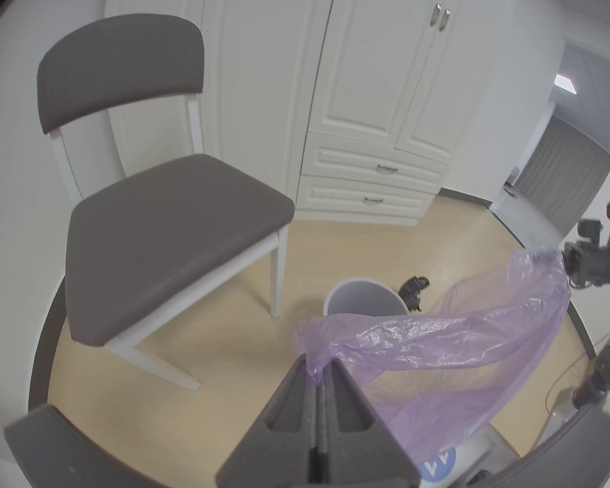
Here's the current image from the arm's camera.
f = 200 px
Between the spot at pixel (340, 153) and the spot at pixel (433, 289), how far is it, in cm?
~76.1cm
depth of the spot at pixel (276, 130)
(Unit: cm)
~69.1cm
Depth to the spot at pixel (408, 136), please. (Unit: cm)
~74.7cm
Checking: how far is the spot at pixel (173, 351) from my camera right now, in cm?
~49.4cm
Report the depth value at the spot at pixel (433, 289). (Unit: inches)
~32.3in
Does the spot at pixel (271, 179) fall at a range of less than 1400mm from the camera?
Yep
